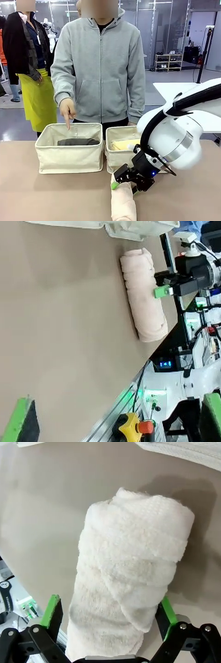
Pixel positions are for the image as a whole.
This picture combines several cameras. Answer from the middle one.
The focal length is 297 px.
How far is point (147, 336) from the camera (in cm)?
68.4
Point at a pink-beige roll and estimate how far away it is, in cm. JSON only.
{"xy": [144, 305], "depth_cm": 66.5}
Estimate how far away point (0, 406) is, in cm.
28.6
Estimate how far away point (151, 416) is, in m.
1.049
